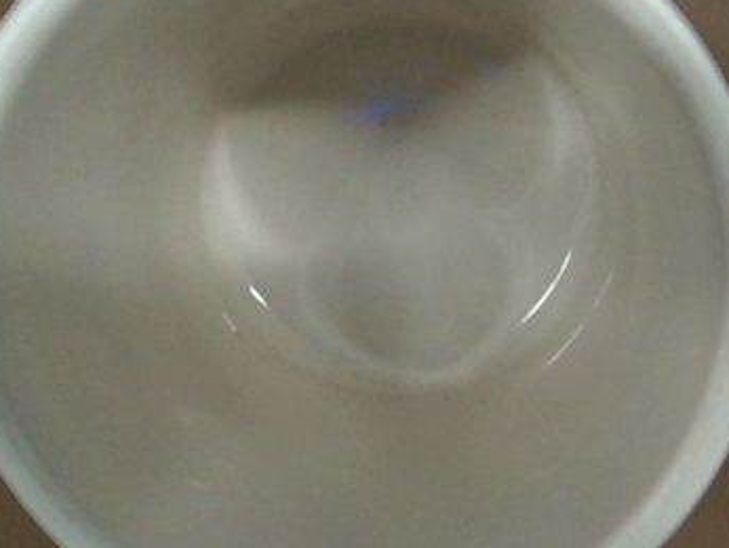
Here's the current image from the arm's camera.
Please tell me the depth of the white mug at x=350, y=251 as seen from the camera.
about 18.5 cm
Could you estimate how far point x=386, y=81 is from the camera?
about 17.5 cm
